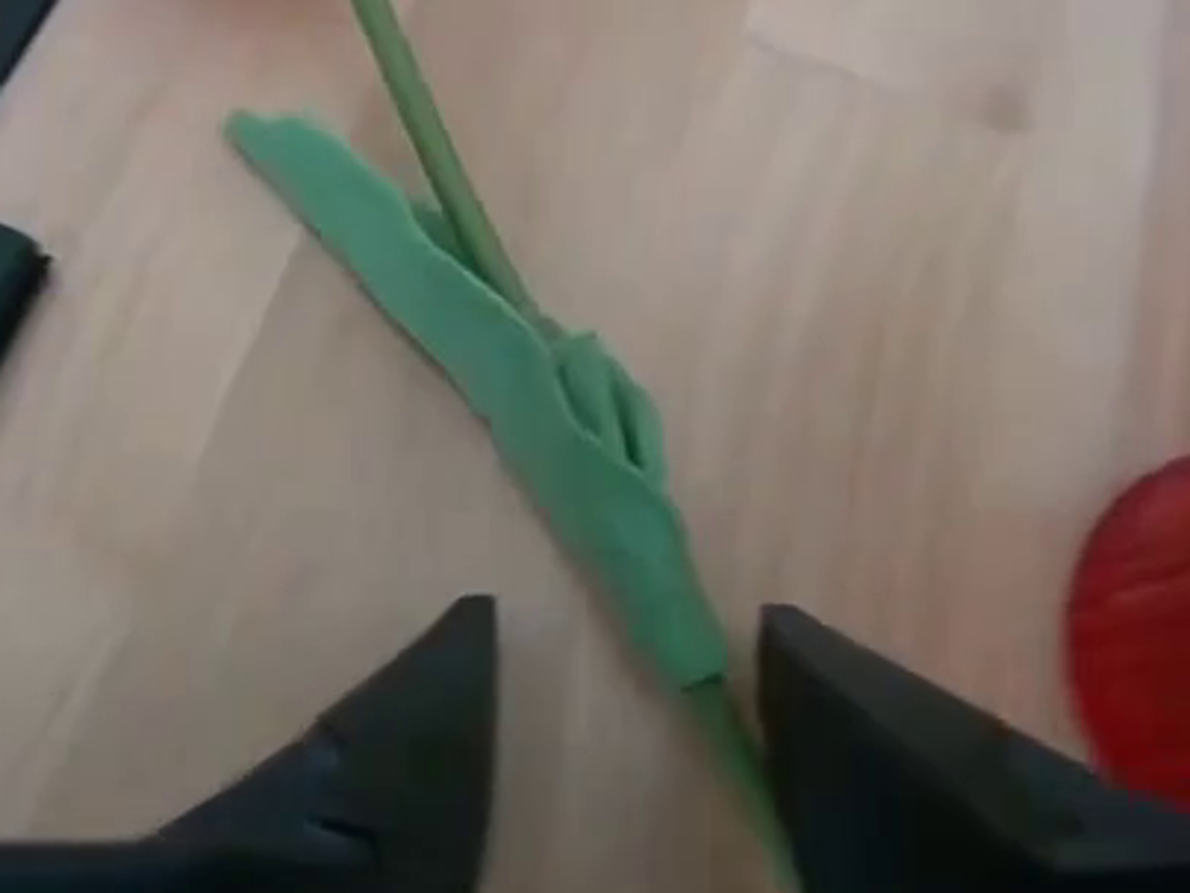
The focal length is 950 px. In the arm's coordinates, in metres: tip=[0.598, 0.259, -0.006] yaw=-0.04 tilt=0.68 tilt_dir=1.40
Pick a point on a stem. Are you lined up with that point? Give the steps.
Stem: at (702, 691)
Spot straight below the gripper: (630, 637)
Error right in the image ≈ 0.004 m
Error up in the image ≈ -0.008 m
Image right, in the arm's axes = (cos(yaw), sin(yaw)) = (cos(-0.04), sin(-0.04)) = (0.999, -0.040)
Image up, in the arm's axes = (-sin(yaw), cos(yaw)) = (0.040, 0.999)
Move = error right * image right + error up * image up = 0.004 * (0.999, -0.040) + (-0.008) * (0.040, 0.999) = (0.004, -0.008) m
New position = tip + move = (0.598, 0.259) + (0.004, -0.008) = (0.602, 0.251) m
Length of the move = sqrt(0.004^2 + (-0.008)^2) = 0.009 m
Lined up (within 0.02 m)? 0.009 < 0.02, so yes
